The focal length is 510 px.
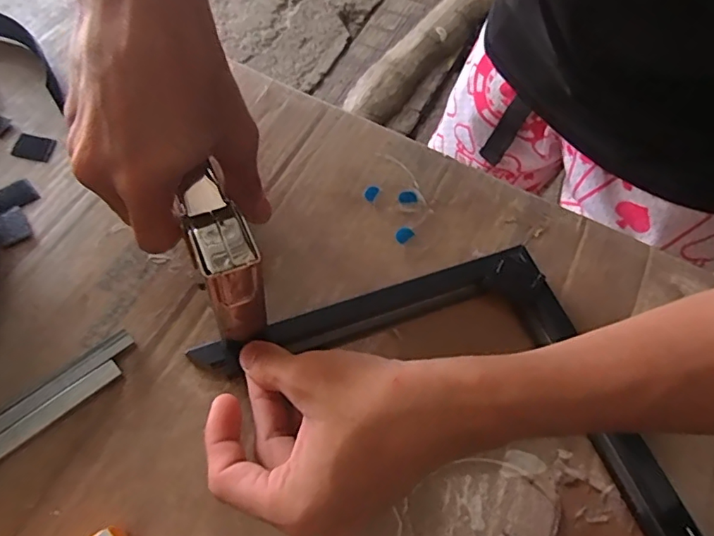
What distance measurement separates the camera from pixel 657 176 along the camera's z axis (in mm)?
431

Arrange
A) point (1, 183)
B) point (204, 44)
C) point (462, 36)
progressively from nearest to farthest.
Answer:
point (204, 44) → point (1, 183) → point (462, 36)

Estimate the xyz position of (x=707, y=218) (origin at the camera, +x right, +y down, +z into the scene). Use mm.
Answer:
(287, -40, 435)

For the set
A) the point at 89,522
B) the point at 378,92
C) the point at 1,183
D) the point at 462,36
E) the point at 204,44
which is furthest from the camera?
the point at 462,36

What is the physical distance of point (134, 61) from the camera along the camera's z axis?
0.20 meters

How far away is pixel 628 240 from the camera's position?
13.26 inches

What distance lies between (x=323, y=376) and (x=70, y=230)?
0.630 ft

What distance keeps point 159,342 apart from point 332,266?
0.353 ft

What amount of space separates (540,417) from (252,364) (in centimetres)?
13.0

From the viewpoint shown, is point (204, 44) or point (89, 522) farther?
point (89, 522)

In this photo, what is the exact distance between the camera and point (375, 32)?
1.61 meters

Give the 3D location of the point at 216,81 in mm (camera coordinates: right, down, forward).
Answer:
(-60, -79, 214)

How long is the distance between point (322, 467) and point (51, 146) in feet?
0.90

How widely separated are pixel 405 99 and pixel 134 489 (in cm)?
138.1

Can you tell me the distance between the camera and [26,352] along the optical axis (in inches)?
10.28

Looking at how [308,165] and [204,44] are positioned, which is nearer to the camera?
[204,44]

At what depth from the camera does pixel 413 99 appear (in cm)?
147.8

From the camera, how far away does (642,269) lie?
0.33 meters

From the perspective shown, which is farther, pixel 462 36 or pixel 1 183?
pixel 462 36

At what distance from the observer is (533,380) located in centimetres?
19.8

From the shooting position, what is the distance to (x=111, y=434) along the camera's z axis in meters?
0.25

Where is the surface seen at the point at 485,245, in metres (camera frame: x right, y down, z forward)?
(0.081, -0.015, 0.328)

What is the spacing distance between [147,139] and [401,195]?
0.571 ft
